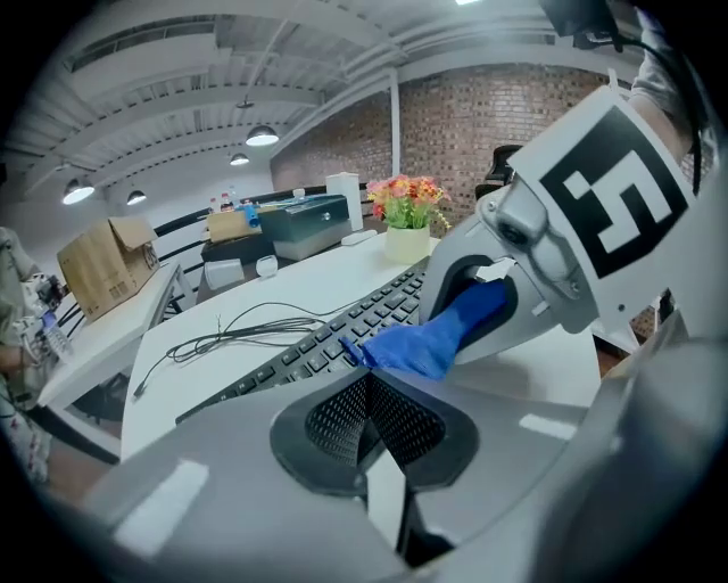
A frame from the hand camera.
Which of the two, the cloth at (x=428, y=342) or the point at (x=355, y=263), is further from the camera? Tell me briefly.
the point at (x=355, y=263)
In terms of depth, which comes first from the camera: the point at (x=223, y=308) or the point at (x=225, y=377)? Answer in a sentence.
I'd say the point at (x=225, y=377).
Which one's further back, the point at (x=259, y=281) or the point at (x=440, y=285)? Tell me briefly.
Looks like the point at (x=259, y=281).
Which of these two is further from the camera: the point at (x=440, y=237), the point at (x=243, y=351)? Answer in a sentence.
It would be the point at (x=440, y=237).
